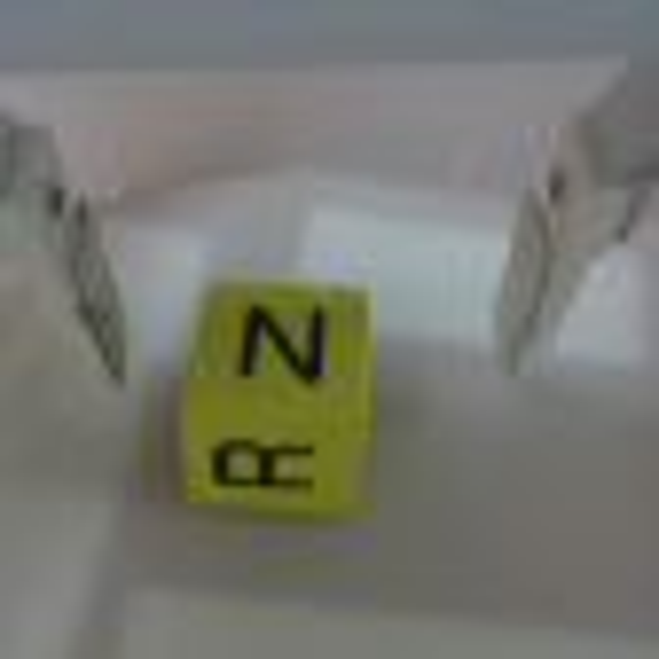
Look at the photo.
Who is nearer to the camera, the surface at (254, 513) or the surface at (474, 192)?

surface at (254, 513)

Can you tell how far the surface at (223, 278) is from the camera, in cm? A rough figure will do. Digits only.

22

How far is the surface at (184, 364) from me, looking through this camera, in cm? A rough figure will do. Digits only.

20

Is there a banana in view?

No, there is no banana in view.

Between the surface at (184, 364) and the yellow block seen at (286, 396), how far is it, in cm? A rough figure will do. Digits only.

5

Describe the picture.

A yellow block marked with the letters N and R sits on a pale surface between two open gripper fingers.

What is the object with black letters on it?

A yellow cube-shaped block.

